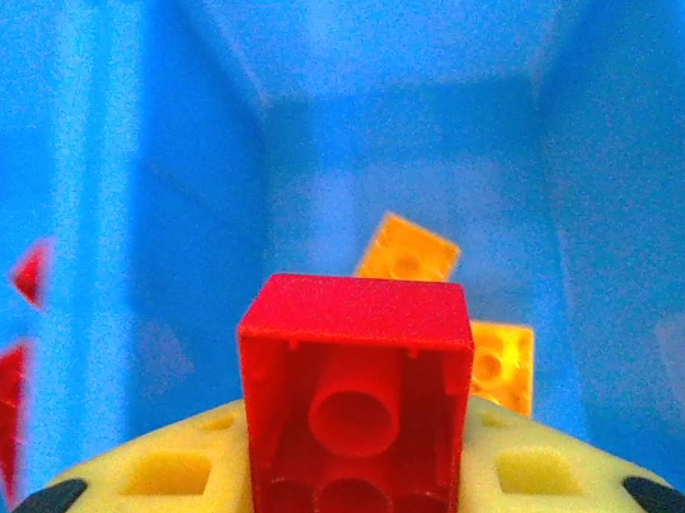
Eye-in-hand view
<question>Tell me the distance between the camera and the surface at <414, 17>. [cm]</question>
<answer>The camera is 18.0 cm from the surface at <414, 17>.</answer>
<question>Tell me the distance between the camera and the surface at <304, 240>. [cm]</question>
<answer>The camera is 22.1 cm from the surface at <304, 240>.</answer>
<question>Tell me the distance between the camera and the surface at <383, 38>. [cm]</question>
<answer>The camera is 19.2 cm from the surface at <383, 38>.</answer>
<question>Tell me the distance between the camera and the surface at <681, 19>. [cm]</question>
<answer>The camera is 11.2 cm from the surface at <681, 19>.</answer>
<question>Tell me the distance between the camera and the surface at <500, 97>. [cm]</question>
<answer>The camera is 22.0 cm from the surface at <500, 97>.</answer>
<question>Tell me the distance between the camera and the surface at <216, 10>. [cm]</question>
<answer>The camera is 17.3 cm from the surface at <216, 10>.</answer>
